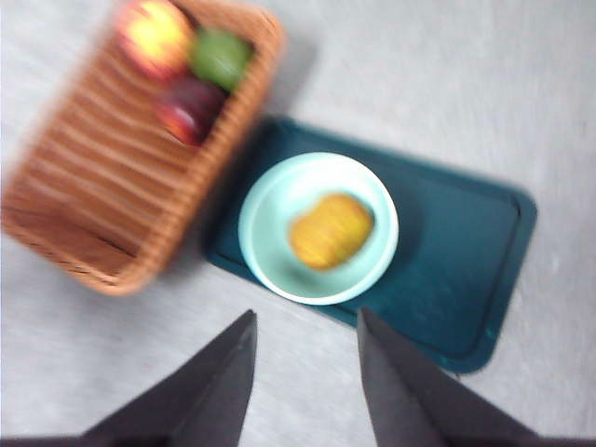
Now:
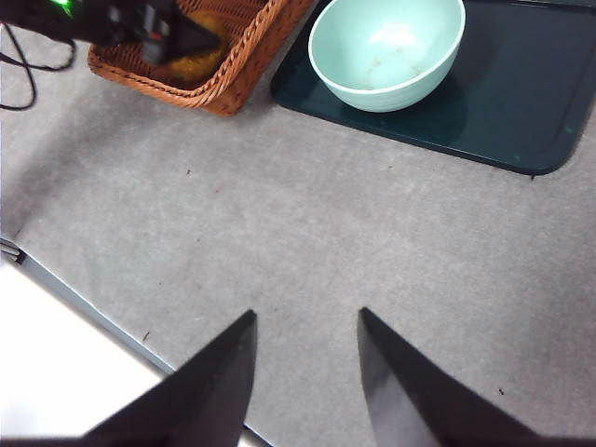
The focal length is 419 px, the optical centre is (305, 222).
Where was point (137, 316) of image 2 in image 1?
out of view
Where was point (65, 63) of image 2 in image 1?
out of view
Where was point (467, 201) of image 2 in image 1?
hidden
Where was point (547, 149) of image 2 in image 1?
[471, 351]
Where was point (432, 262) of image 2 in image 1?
out of view
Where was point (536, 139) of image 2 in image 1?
[462, 337]
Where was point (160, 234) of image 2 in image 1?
[87, 415]
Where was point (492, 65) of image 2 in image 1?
[420, 246]
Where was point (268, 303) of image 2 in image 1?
out of view
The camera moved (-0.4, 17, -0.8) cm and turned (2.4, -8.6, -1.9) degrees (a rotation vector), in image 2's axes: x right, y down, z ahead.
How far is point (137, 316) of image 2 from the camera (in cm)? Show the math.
Same point in image 1: out of view, so can't triangulate
Estimated depth ~ 37.0 cm
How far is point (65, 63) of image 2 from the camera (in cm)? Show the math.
Same point in image 1: out of view, so can't triangulate
Estimated depth ~ 56.3 cm
